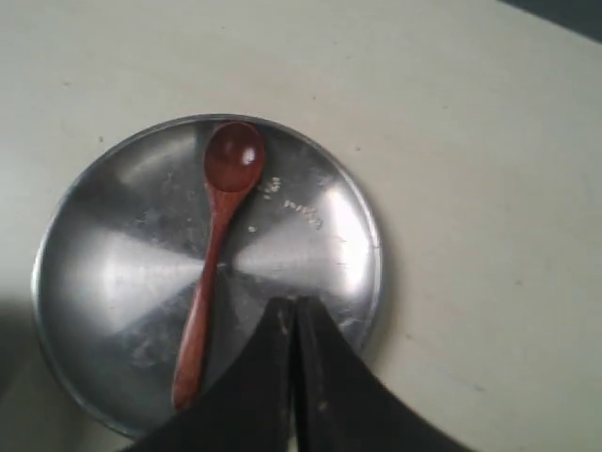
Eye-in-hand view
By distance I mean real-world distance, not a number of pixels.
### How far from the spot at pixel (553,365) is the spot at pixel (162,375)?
Taking depth into account, the spot at pixel (162,375) and the spot at pixel (553,365) are 23.3 cm apart.

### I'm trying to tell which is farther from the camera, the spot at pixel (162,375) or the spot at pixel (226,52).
Between the spot at pixel (226,52) and the spot at pixel (162,375), the one that lies farther from the camera is the spot at pixel (226,52).

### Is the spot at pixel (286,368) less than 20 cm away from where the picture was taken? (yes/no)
Yes

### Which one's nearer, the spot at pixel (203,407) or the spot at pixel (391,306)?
Of the spot at pixel (203,407) and the spot at pixel (391,306), the shallower in depth is the spot at pixel (203,407).

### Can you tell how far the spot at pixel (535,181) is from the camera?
In this image, the depth of the spot at pixel (535,181) is roughly 33.3 cm.

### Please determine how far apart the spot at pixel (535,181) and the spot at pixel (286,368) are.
Measured point to point, the spot at pixel (535,181) and the spot at pixel (286,368) are 30.5 cm apart.

